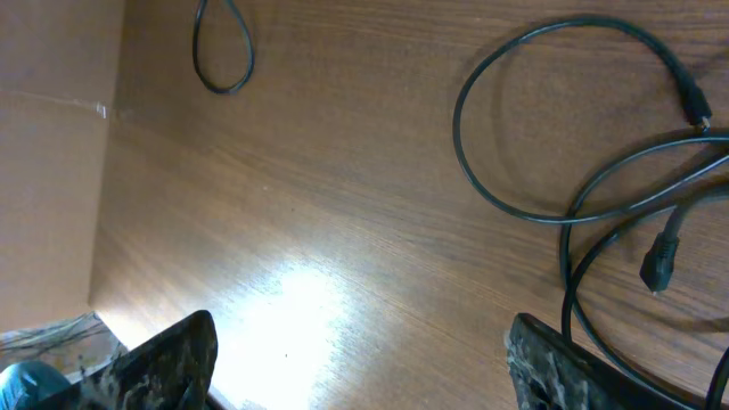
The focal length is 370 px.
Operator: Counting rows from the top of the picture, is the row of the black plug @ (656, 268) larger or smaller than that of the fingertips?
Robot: The row number is smaller for the black plug @ (656, 268).
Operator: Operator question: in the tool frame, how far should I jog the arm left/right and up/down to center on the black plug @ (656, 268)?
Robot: You'd move 0.182 m right and 0.059 m down.
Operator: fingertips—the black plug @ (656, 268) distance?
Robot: Around 0.226 m, I'd say.
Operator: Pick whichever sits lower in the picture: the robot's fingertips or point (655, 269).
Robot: In the picture, the robot's fingertips appear lower than point (655, 269).
